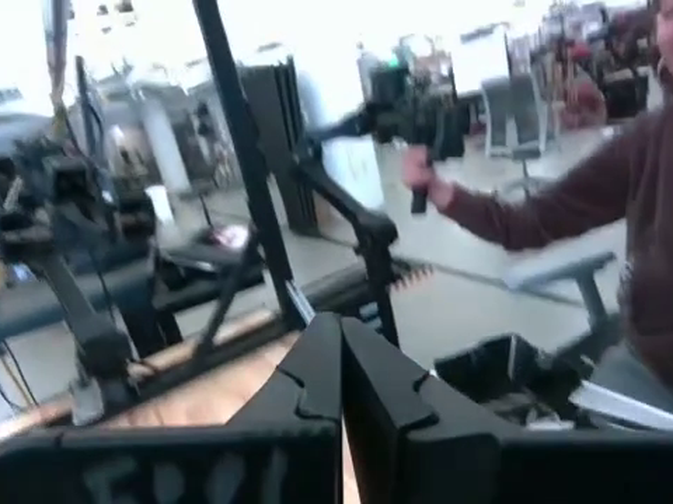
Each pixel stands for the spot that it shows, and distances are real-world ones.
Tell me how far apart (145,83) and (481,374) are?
352.3 cm

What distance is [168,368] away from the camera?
0.774 metres

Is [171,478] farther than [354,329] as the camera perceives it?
No

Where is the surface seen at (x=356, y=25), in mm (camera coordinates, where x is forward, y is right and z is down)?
(3247, 137, -1608)

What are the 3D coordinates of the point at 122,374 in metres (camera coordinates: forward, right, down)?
(0.762, -0.374, 0.214)

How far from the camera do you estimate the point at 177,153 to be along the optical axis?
3381 millimetres

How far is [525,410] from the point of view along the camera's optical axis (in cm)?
32.7

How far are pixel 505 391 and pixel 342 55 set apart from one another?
328.7cm

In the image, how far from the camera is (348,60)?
3275 mm

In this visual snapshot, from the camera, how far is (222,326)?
2.824ft

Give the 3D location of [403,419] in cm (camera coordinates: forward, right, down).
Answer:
(6.4, 0.9, 2.3)

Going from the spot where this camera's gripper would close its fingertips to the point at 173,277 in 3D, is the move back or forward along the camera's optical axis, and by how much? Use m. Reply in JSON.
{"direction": "forward", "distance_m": 1.010}

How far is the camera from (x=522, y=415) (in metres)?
0.326

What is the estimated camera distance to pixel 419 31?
3299 mm

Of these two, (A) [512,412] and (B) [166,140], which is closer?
(A) [512,412]

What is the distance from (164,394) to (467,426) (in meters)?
0.746

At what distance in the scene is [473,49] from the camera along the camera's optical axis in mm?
3021

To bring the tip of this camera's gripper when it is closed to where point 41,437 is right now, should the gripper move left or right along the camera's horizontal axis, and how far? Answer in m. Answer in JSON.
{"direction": "left", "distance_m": 0.025}

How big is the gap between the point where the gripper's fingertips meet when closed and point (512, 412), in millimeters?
271

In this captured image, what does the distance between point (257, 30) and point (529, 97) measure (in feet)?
5.969

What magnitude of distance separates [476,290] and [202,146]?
2.331 meters

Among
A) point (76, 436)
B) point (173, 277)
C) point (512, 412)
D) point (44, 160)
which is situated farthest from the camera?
point (173, 277)

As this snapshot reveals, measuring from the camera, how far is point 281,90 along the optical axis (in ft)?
9.195

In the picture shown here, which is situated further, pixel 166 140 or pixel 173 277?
pixel 166 140

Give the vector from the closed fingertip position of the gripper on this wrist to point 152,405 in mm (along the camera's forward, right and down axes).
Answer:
(584, -294, 223)

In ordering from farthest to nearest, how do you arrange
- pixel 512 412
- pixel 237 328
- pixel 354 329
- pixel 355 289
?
pixel 355 289 > pixel 237 328 > pixel 512 412 > pixel 354 329

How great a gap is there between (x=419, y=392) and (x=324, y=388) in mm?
15
